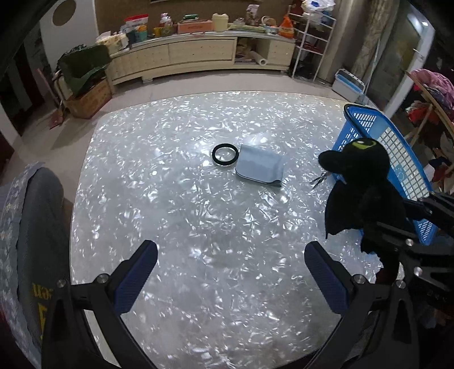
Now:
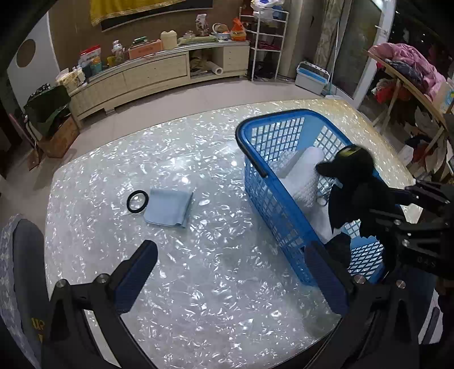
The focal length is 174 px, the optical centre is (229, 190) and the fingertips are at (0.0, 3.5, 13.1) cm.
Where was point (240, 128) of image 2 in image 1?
[346, 108]
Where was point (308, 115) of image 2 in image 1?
[378, 115]
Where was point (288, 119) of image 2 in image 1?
[367, 114]
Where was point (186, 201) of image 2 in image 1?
[281, 162]
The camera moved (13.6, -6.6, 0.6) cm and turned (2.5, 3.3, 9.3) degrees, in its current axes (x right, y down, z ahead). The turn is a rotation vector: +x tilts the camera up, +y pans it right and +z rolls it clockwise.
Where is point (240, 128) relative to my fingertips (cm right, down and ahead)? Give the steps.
In image 1: (346, 108)
Lens distortion: too large to triangulate
Estimated depth ≈ 21.2 cm
Right of the camera ≈ 1.4 cm
Down from the camera ≈ -7.8 cm
Offset = (right, down, depth) − fingertips = (1.4, -7.8, 21.2) − (0.0, 3.5, 13.1) = (1.4, -11.3, 8.1) cm
Is that point where the fingertips would close? no
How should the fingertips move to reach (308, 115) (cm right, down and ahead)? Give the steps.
In image 1: (378, 115)
Lens distortion: too large to triangulate
Estimated depth ≈ 25.2 cm
Right of the camera ≈ 13.3 cm
Down from the camera ≈ -12.6 cm
Offset = (right, down, depth) − fingertips = (13.3, -12.6, 25.2) − (0.0, 3.5, 13.1) = (13.3, -16.1, 12.1) cm
Is that point where the fingertips would close? no
